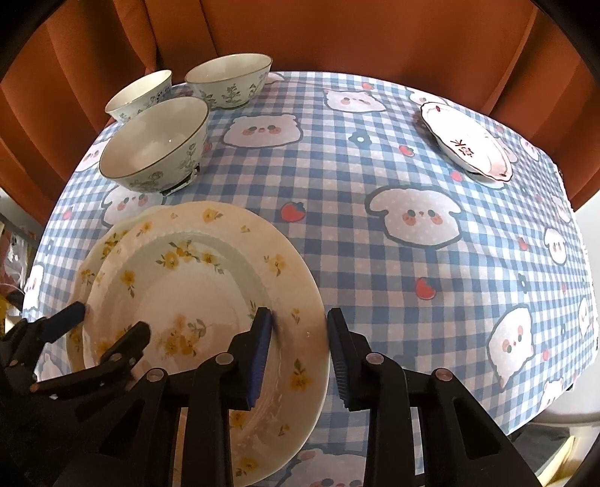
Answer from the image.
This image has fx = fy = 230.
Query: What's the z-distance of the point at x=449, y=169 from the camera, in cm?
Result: approximately 25.2 cm
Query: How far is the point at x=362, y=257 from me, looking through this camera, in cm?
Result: approximately 19.9 cm
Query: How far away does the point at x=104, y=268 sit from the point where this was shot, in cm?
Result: approximately 14.9 cm
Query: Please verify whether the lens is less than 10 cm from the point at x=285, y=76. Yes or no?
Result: no
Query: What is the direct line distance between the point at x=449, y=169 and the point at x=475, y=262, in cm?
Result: approximately 13.7 cm
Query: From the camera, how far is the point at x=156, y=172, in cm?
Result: approximately 15.8 cm
